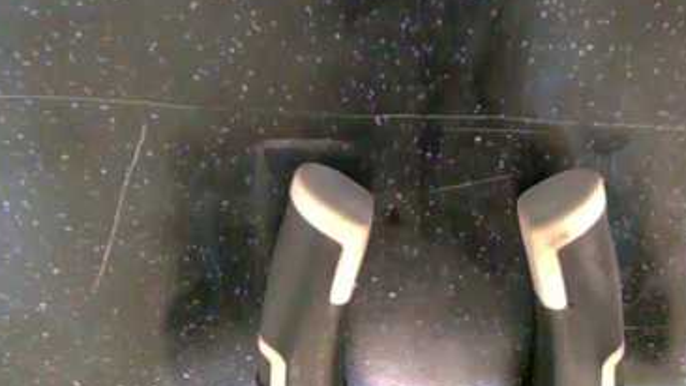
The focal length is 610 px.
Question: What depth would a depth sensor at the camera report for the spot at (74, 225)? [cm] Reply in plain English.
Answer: Somewhere near 10.3 centimeters.

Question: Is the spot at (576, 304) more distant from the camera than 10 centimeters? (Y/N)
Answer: N

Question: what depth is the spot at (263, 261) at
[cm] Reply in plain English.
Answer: Around 10.1 centimeters.

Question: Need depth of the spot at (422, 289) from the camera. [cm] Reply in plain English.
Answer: Close to 10.1 centimeters.

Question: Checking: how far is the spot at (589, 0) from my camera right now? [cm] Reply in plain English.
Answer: 8.6 centimeters, roughly.

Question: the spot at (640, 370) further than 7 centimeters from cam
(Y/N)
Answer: Y

